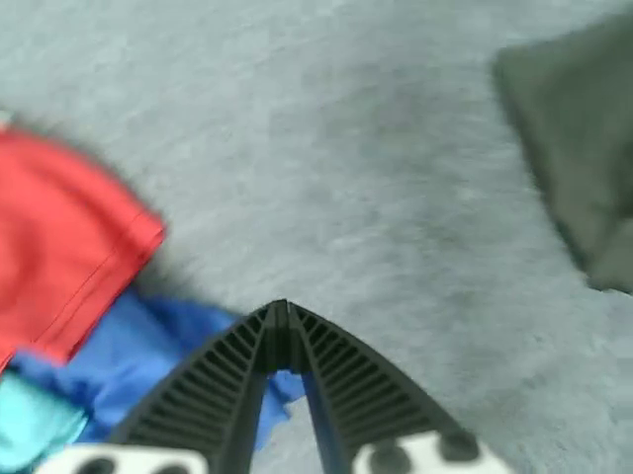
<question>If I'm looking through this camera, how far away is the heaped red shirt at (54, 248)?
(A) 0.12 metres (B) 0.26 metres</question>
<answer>(B) 0.26 metres</answer>
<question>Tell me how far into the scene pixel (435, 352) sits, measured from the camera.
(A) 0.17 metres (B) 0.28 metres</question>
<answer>(B) 0.28 metres</answer>
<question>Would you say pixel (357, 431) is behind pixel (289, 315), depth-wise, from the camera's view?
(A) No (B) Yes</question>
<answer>(A) No</answer>
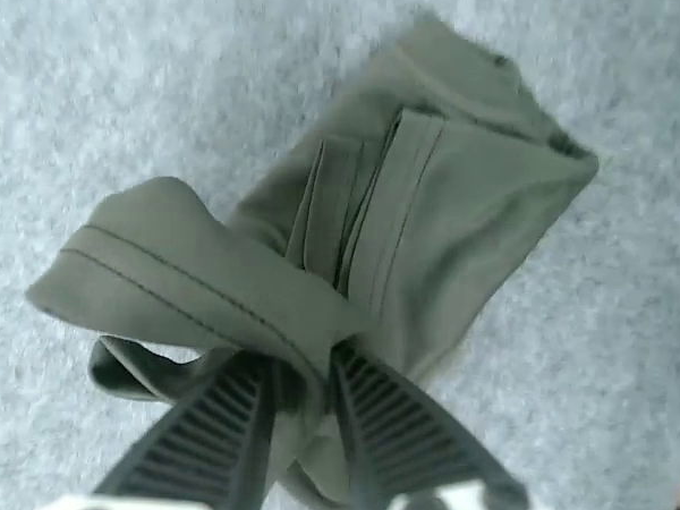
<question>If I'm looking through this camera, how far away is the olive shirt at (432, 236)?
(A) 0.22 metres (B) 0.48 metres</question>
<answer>(A) 0.22 metres</answer>
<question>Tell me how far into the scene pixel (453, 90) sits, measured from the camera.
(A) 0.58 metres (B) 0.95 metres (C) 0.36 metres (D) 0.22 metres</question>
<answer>(D) 0.22 metres</answer>
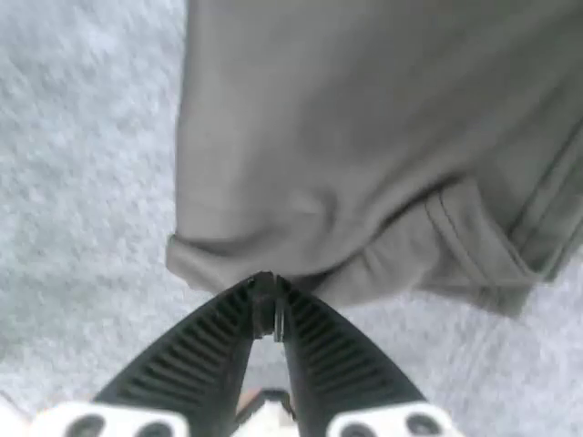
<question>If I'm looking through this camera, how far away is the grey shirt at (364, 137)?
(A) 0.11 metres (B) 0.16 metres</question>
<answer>(B) 0.16 metres</answer>
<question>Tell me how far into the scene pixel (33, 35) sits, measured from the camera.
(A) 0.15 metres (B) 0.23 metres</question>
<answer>(A) 0.15 metres</answer>
